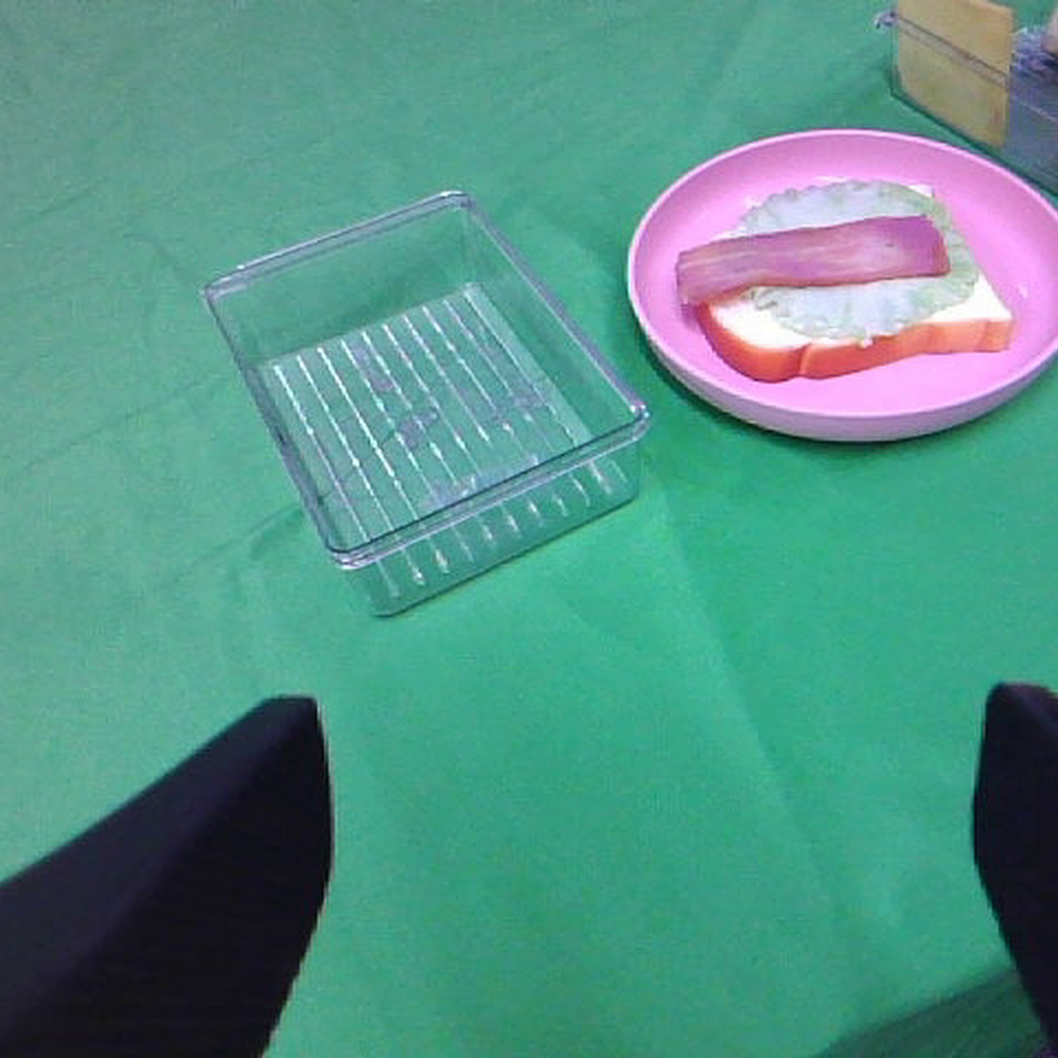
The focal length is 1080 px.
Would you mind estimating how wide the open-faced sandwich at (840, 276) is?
Around 13.7 centimetres

